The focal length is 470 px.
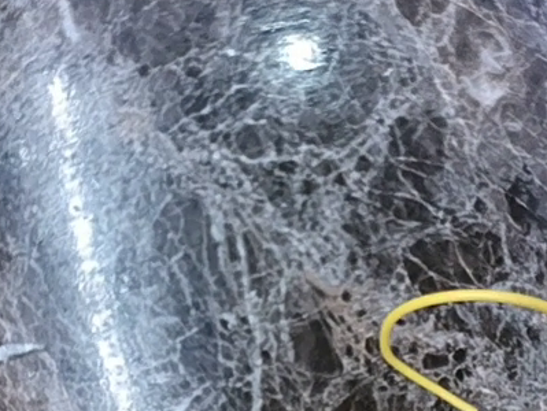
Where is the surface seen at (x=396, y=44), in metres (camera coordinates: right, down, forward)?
(0.029, -0.038, 0.104)

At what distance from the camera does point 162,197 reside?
104 millimetres

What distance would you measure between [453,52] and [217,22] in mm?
57

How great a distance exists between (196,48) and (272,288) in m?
0.059

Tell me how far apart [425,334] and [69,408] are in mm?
85

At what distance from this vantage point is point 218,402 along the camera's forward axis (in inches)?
3.78

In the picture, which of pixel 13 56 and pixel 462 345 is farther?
pixel 13 56

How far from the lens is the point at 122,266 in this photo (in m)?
0.103

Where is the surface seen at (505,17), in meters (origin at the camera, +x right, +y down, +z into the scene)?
(0.058, -0.048, 0.102)

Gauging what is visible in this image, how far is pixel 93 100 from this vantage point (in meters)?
0.110

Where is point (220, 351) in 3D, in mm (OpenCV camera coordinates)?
(-12, 31, 98)

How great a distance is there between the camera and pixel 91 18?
0.114 metres

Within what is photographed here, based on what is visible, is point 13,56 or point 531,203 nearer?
point 531,203

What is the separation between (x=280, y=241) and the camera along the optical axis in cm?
10.0

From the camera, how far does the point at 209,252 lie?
0.101 metres

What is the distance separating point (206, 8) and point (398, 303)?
8.3 centimetres

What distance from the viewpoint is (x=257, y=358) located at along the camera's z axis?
0.097 meters

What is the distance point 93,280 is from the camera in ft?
0.339

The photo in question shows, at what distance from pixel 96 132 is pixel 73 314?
0.044 meters

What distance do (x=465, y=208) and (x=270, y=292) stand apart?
0.151 ft
